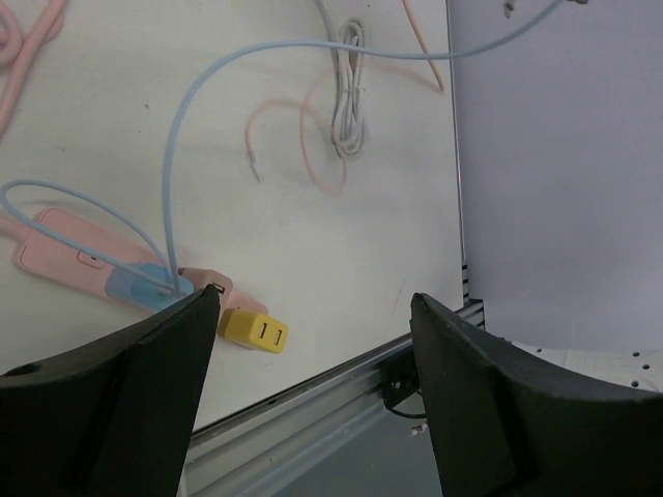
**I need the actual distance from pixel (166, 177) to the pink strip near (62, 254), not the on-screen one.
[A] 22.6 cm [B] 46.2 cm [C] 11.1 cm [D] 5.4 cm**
C

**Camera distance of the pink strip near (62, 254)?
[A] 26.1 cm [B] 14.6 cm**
A

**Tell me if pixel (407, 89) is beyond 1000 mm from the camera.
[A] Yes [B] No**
B

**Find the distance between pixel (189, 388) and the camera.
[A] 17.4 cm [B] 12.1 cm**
B

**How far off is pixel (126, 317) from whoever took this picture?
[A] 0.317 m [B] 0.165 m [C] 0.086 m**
A

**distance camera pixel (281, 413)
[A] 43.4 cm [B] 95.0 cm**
A

